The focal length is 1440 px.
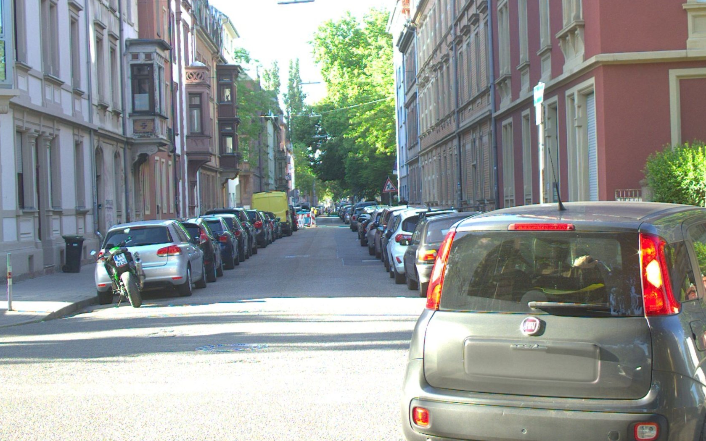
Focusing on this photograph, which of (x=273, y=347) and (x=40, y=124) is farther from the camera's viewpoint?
(x=40, y=124)

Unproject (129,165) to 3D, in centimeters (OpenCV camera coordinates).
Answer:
(-735, -180, 4737)

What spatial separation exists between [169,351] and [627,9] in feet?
46.2

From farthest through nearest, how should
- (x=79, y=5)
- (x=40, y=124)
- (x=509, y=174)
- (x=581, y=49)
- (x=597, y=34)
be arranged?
(x=509, y=174), (x=79, y=5), (x=40, y=124), (x=581, y=49), (x=597, y=34)

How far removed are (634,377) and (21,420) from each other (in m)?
5.22

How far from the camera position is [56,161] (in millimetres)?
35532

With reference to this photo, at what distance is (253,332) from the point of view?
17.6 meters

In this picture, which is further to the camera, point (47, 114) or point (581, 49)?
point (47, 114)

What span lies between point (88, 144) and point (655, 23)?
60.2ft

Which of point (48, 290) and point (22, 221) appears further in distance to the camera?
point (22, 221)

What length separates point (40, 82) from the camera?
33.4 m

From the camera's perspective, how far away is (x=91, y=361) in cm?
1428

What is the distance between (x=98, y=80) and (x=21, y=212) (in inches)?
437

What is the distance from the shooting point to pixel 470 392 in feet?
23.4

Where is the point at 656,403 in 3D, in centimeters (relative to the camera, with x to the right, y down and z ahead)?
(143, 86, 680)

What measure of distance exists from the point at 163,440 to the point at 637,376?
143 inches

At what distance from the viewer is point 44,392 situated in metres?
11.8

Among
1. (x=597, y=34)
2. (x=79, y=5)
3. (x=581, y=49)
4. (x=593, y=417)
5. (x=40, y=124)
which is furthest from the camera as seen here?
(x=79, y=5)

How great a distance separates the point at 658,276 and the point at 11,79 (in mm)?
23964

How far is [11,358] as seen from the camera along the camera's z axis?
14.9 meters

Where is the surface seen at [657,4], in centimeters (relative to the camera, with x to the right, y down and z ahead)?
(556, -392, 2626)

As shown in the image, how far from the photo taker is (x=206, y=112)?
236 ft

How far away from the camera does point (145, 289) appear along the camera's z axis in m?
24.2
